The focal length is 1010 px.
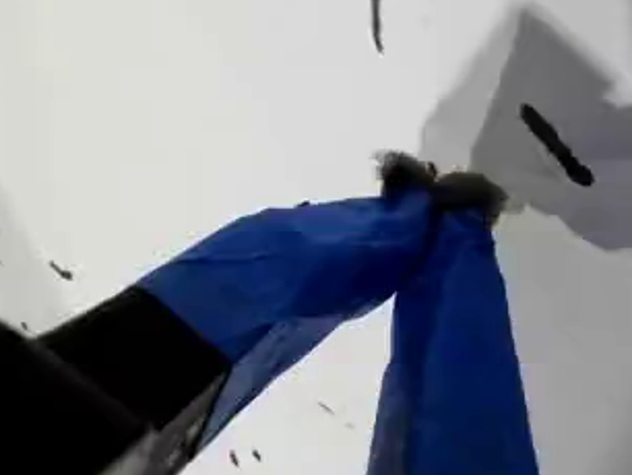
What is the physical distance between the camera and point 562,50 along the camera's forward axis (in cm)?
16.0

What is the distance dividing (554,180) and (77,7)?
0.476 ft

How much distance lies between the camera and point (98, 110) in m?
0.27

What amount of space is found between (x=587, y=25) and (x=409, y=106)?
0.134ft

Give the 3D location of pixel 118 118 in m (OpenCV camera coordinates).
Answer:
(-0.049, -0.030, 0.263)

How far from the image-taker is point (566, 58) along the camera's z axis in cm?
16.0

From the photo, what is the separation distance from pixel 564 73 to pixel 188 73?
10.1 centimetres

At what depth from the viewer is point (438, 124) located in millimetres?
184

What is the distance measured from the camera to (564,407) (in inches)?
7.08

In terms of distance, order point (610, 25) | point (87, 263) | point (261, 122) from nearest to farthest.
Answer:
point (610, 25) → point (261, 122) → point (87, 263)

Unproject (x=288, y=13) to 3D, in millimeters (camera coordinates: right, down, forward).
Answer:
(-5, -44, 205)

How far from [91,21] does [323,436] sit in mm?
117

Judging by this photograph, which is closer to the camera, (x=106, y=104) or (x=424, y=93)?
(x=424, y=93)

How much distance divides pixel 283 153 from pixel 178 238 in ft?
0.17

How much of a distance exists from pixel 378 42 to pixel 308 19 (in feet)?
0.06

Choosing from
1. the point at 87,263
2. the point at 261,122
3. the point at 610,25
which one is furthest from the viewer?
the point at 87,263

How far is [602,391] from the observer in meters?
0.17

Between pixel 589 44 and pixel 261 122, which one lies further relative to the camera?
pixel 261 122

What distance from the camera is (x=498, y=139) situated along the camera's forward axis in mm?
174

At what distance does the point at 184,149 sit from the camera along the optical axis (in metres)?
0.24

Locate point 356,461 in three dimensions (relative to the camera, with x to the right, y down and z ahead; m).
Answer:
(0.009, 0.051, 0.229)

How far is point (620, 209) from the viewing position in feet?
0.53

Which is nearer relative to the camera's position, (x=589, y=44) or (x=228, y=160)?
(x=589, y=44)
